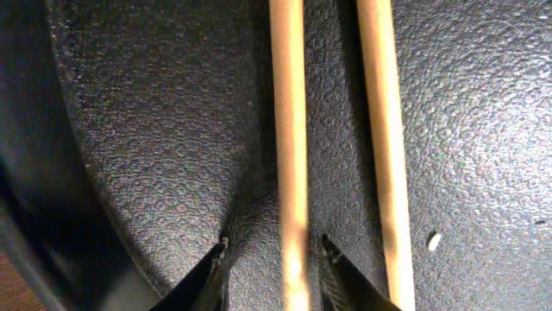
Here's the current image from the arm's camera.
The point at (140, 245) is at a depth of 9.0 cm.
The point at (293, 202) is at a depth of 7.8 cm.
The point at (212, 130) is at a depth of 7.7 cm.
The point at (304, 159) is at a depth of 7.5 cm.
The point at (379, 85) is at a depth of 6.8 cm.
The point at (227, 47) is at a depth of 6.9 cm.
